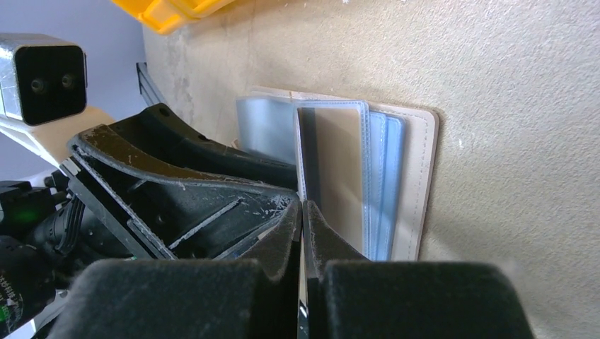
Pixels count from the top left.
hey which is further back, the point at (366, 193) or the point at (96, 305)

The point at (366, 193) sits farther back.

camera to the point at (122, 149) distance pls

Depth: 167 mm.

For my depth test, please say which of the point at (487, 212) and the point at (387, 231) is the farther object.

The point at (387, 231) lies farther out.

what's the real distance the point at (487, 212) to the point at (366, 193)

I get 61 mm.

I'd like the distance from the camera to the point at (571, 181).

94 mm or so.

